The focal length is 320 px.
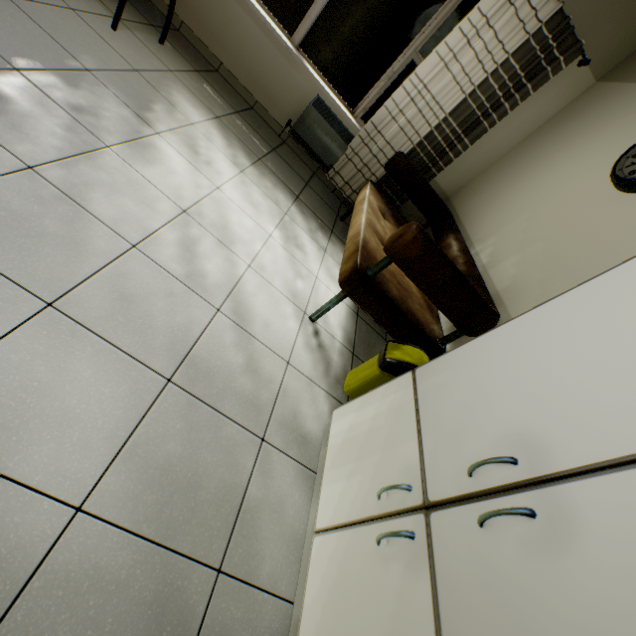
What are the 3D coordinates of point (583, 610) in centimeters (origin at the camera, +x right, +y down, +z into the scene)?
(52, 58, 63)

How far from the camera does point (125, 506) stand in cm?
101

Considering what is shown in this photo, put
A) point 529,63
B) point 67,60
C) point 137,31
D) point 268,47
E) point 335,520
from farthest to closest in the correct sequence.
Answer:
1. point 268,47
2. point 529,63
3. point 137,31
4. point 67,60
5. point 335,520

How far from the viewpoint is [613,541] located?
2.15ft

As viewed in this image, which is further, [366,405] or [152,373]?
[366,405]

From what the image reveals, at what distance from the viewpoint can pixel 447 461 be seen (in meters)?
1.05

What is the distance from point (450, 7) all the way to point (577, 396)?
389 cm

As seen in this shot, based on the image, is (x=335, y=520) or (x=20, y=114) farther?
(x=20, y=114)

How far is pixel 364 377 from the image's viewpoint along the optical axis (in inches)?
78.7

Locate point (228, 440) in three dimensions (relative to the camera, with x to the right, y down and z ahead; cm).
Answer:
(-39, 53, 136)

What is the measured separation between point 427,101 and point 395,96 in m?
0.34

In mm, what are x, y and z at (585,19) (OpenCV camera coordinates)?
(2428, -2707, 2883)

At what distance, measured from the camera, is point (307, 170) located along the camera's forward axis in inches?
155

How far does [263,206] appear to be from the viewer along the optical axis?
2672 mm

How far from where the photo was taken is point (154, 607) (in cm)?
93

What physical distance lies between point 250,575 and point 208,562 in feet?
0.59

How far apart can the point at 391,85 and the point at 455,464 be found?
393 cm

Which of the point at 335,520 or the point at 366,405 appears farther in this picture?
the point at 366,405

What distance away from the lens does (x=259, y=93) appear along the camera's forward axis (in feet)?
11.9

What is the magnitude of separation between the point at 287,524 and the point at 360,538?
383mm

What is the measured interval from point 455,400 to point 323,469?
0.70m

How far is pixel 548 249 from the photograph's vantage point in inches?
85.3

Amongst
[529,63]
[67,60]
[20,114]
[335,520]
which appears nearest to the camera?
[335,520]
